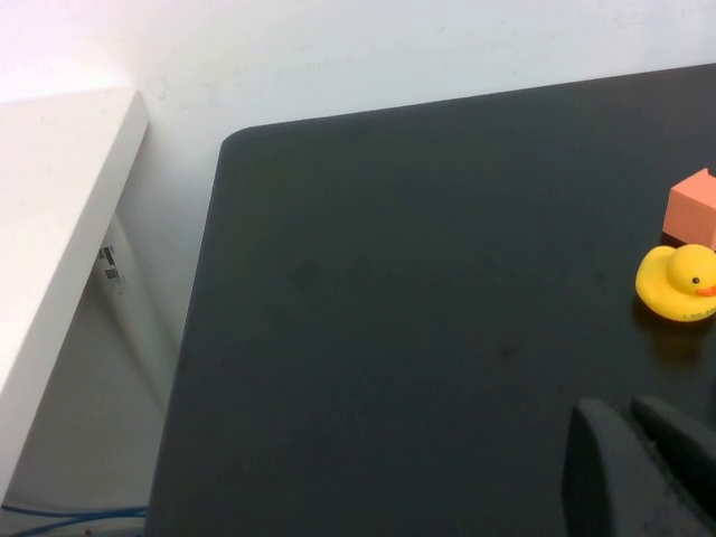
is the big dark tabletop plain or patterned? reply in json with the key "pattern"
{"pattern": "plain"}
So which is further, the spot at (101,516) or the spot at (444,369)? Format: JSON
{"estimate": "spot at (101,516)"}
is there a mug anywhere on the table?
no, no mug in view
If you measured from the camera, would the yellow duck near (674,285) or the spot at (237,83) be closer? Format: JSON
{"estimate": "yellow duck near (674,285)"}
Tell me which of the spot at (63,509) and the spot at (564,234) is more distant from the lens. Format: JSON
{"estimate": "spot at (63,509)"}
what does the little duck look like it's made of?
rubber or soft plastic
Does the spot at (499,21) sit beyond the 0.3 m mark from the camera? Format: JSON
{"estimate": true}
